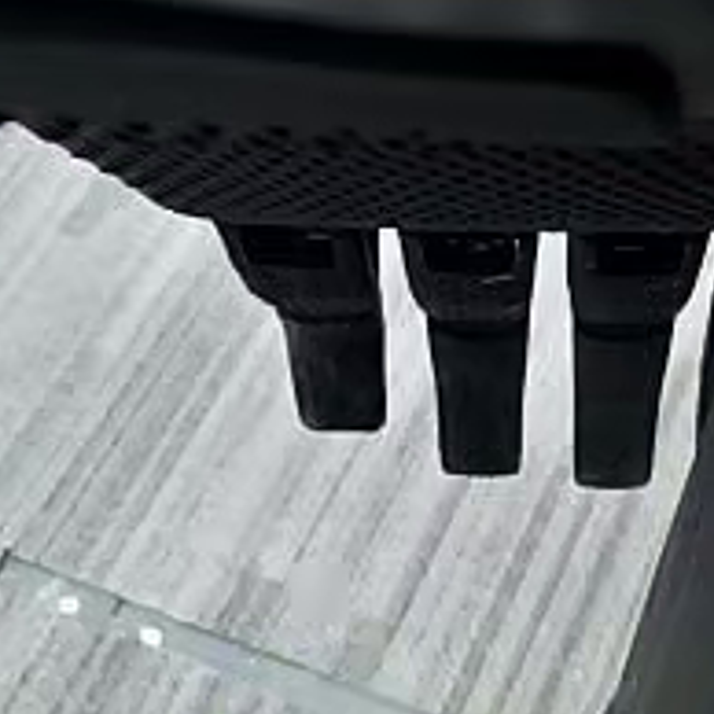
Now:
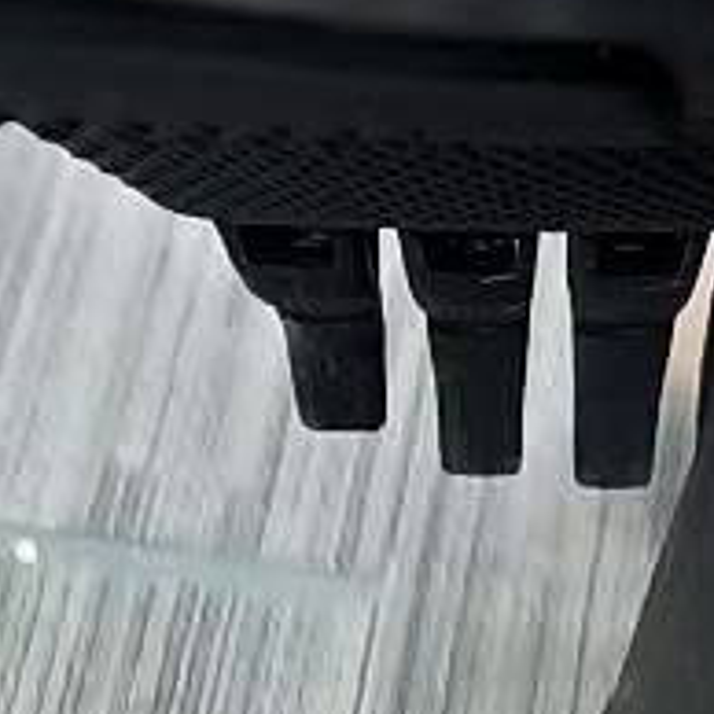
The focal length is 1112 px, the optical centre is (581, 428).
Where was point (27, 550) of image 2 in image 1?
[152, 635]
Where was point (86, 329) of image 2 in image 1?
[260, 437]
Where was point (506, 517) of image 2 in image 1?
hidden
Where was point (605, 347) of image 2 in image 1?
on the gripper
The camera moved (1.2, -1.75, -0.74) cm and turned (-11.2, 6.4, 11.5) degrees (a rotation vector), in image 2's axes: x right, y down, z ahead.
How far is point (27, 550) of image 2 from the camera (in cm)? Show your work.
Same point in image 1: (152, 635)
Lens distortion: small
Corrected for the turn = (152, 635) rotated by (11.2, -6.4, -11.5) degrees = (46, 517)
Parallax in y = 517 - 550 = -33 px
Pixels from centre = 517 - 428 = 89 px
Depth = (focal length * move down - pixels from centre * move ahead) / parallax = (1112 * (-1.75) - 89 * (-0.74)) / (-33) = (-1946 - (-65.86)) / (-33) = -1880.14 / (-33) = 57.0 cm
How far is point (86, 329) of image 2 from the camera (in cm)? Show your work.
Same point in image 1: (260, 437)
Lens distortion: small
Corrected for the turn = (260, 437) rotated by (11.2, -6.4, -11.5) degrees = (102, 295)
Parallax in y = 295 - 329 = -34 px
Pixels from centre = 295 - 428 = -133 px
Depth = (focal length * move down - pixels from centre * move ahead) / parallax = (1112 * (-1.75) - (-133) * (-0.74)) / (-34) = (-1946 - 98.42) / (-34) = -2044.42 / (-34) = 60.1 cm
